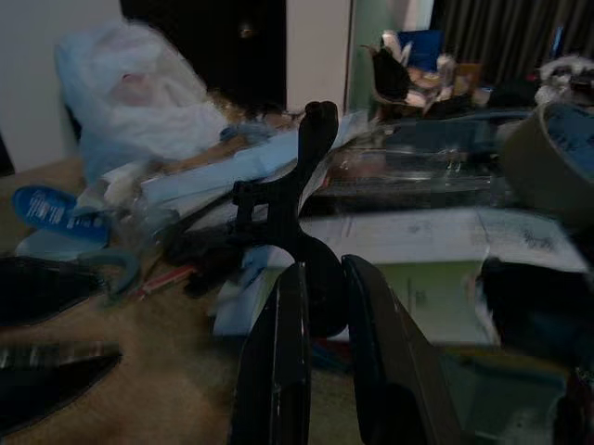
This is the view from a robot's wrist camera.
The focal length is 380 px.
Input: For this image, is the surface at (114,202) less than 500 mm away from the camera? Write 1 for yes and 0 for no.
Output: 1
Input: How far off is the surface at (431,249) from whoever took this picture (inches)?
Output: About 7.2 in from the camera.
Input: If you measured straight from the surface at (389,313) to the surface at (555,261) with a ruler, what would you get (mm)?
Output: 124 mm or so.
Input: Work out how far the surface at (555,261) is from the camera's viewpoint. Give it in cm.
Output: It's about 16.4 cm away.
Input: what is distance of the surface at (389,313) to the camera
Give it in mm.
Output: About 80 mm.
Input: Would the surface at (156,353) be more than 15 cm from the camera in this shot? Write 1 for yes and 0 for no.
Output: 1
